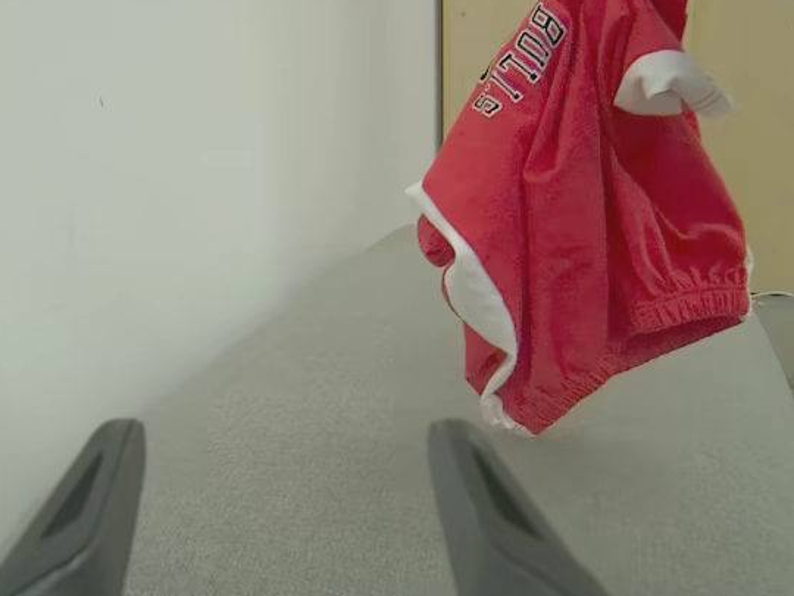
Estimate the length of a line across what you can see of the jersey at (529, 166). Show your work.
Physical span ≈ 13.5 cm
Edge pixels: (422, 183), (701, 140)
Apparent span = √((701 - 422)² + (183 - 140)²) = 282 px
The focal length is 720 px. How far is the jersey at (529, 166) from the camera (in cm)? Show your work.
Depth = focal length · physical span / apparent span = 720 · 13.5 / 282 = 34.5 cm
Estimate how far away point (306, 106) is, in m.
1.052
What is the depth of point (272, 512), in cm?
43.7
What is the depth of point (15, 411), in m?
0.639
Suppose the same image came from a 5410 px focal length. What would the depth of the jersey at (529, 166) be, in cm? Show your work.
Depth = focal length · physical span / apparent span = 5410 · 13.5 / 282 = 259.0 cm
